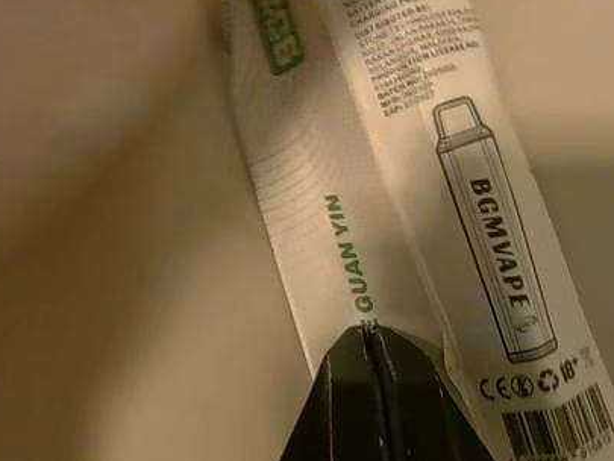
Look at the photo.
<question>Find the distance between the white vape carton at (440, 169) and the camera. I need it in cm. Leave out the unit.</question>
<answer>10.1</answer>
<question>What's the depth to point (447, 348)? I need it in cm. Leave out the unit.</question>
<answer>10.0</answer>
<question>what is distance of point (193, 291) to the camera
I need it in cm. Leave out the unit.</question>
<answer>11.6</answer>
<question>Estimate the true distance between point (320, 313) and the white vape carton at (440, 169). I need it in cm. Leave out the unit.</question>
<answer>3.2</answer>
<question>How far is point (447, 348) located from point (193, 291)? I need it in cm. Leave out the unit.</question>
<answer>4.8</answer>
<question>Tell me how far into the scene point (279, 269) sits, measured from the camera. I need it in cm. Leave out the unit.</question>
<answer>11.0</answer>
